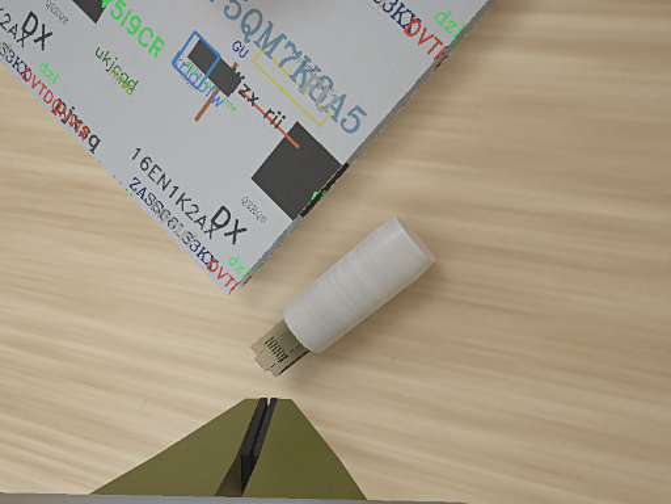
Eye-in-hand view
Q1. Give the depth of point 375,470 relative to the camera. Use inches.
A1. Estimated at 5.3 in.

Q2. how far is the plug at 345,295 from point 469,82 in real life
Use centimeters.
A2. Estimated: 6.2 cm.

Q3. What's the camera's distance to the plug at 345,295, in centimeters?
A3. About 11.4 cm from the camera.

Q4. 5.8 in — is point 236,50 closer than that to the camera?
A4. Yes.

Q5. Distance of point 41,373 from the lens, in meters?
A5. 0.163 m.

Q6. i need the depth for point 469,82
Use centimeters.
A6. The depth is 10.9 cm.

